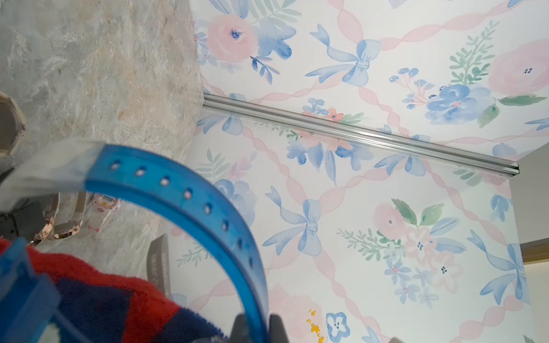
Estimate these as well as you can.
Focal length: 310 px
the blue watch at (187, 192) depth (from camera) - 3.0 inches.
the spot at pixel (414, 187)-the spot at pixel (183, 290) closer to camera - The spot at pixel (183, 290).
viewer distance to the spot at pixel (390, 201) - 34.5 inches.
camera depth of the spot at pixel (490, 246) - 33.9 inches.
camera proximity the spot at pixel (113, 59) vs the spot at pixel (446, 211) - The spot at pixel (113, 59).
